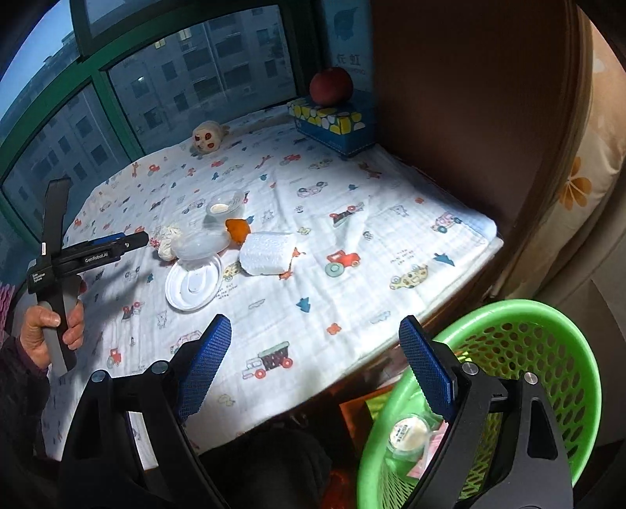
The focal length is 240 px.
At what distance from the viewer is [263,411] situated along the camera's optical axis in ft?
0.616

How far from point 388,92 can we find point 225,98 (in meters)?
0.547

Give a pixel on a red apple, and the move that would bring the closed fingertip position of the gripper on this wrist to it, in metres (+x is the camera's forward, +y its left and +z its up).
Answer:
(331, 86), offset (0.248, -0.029, 0.350)

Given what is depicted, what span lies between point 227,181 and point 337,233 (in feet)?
0.937

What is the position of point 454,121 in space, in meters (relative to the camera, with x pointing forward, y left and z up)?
(0.250, -0.188, 0.177)

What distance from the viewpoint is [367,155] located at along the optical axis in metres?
0.422

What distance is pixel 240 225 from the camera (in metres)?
0.327

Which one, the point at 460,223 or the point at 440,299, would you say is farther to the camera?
the point at 460,223

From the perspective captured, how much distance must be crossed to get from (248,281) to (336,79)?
39.2 centimetres

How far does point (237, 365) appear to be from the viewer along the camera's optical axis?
225 mm

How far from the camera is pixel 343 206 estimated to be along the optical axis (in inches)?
13.73

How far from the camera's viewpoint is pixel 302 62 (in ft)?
1.977

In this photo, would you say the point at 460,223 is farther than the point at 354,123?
No

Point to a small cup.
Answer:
[409,431]

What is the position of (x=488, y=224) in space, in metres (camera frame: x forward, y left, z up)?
(0.260, -0.230, 0.038)

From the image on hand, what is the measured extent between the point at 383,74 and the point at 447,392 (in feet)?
1.395

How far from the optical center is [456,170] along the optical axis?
0.971 feet

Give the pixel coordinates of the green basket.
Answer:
[563, 337]

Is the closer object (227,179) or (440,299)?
(440,299)

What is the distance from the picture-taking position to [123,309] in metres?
0.297
